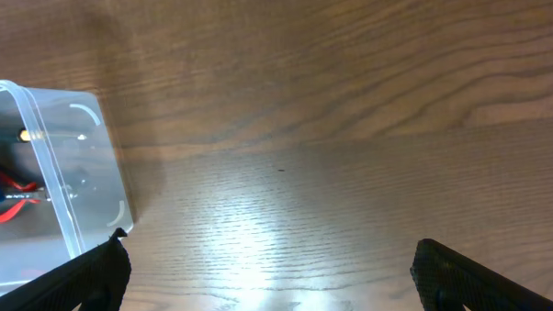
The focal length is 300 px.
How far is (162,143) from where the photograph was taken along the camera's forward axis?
0.32 m

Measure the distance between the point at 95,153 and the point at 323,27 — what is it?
25.8 centimetres

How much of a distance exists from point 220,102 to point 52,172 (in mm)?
156

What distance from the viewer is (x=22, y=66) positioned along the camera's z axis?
0.32 meters

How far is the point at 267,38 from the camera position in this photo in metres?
0.28

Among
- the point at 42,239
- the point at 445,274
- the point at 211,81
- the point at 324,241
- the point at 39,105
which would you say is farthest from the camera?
the point at 42,239

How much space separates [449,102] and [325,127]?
11.3 cm

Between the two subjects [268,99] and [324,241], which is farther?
[324,241]

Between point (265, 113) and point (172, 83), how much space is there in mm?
101

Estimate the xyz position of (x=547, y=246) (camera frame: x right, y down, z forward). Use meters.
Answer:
(0.257, 0.087, 0.289)

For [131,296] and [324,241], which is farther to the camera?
[131,296]

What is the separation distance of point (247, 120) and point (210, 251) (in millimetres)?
158

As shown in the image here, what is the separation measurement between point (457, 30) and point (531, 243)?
214mm

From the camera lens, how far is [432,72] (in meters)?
0.27

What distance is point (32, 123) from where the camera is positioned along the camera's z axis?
229 mm

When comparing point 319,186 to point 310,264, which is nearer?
point 319,186

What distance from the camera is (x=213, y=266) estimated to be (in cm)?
34.5

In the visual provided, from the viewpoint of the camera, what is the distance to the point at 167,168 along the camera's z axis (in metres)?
0.33

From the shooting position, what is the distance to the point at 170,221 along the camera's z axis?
0.34 m

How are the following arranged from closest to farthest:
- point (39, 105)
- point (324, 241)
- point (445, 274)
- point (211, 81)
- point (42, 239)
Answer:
1. point (445, 274)
2. point (39, 105)
3. point (211, 81)
4. point (324, 241)
5. point (42, 239)

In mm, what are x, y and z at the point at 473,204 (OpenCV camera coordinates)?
(189, 47, 289)

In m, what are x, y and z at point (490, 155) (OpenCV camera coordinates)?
(0.198, 0.000, 0.278)

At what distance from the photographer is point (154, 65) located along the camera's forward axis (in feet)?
0.99
